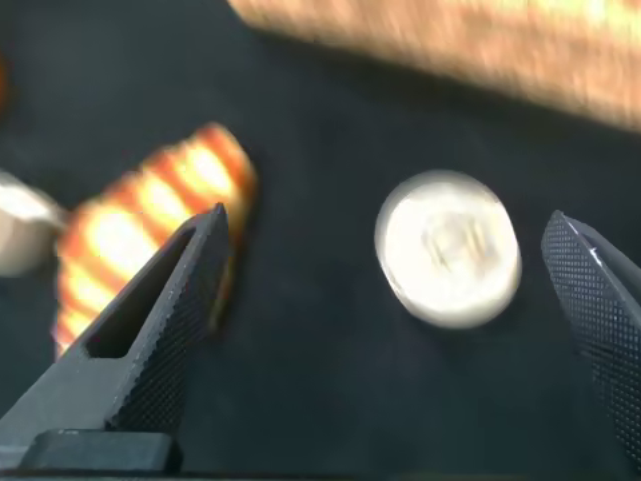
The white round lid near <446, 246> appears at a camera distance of 21.1 cm.
